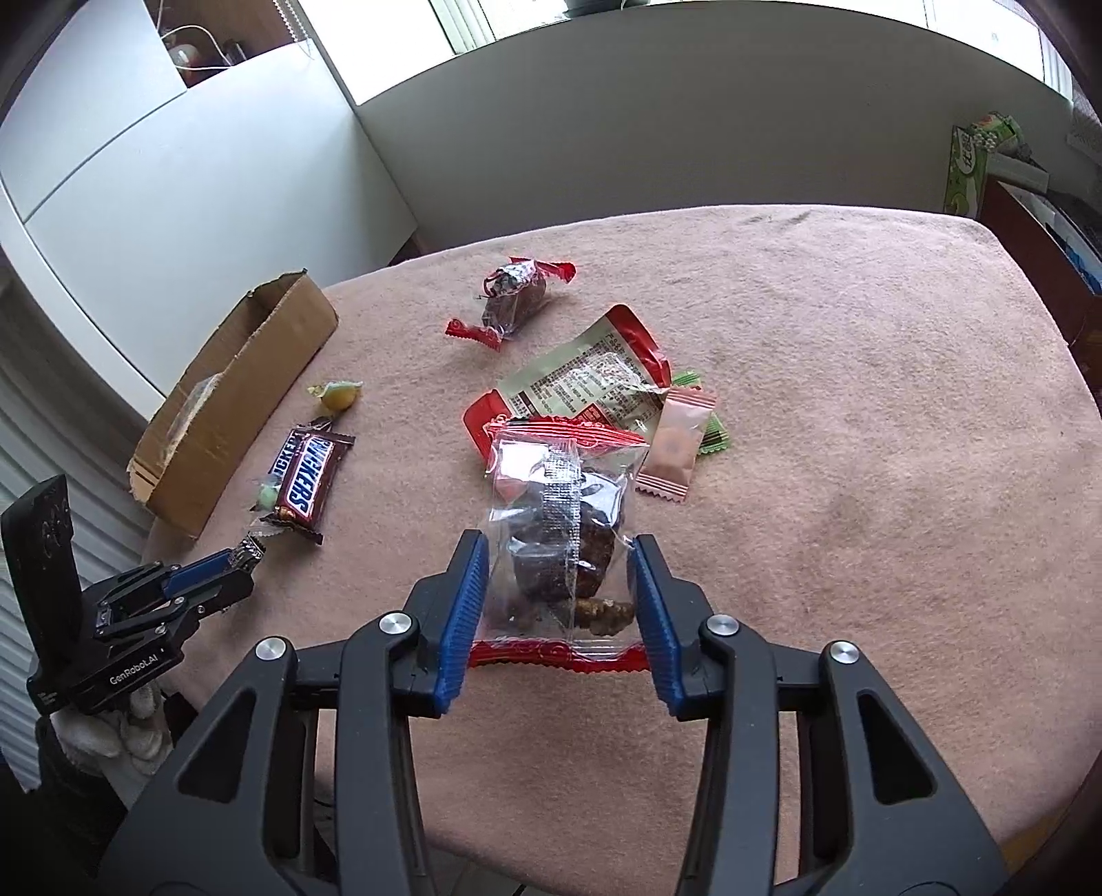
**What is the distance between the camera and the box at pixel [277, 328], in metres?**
0.298 m.

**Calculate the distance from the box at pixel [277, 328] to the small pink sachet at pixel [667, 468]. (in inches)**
12.9 in.

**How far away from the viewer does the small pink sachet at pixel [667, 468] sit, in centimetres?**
16.9 cm.

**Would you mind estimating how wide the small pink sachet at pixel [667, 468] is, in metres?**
0.019 m.

